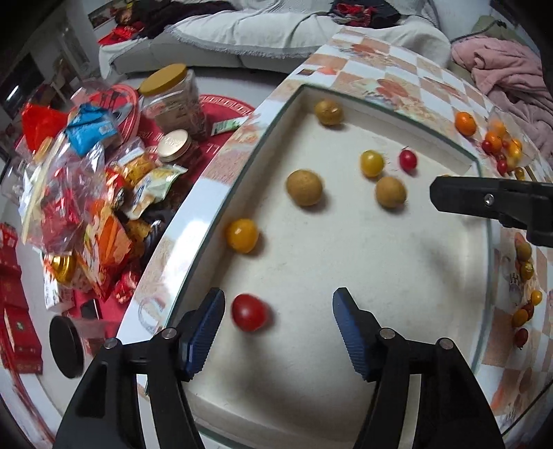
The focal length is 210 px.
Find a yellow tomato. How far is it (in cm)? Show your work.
Pixel: (242, 234)
Opposite edges: (242, 218), (242, 253)
Span in pixels = 253 − 218 = 35 px
True span ≈ 2.3 cm
Distance = focal length × true span / span in pixels = 210 × 2.3 / 35 = 13.8 cm
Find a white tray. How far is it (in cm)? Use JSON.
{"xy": [283, 385], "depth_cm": 11.6}
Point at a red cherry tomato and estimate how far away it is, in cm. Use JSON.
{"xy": [250, 312], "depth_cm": 11.5}
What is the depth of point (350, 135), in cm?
18.6
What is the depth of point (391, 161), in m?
0.174
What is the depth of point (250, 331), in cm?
11.8
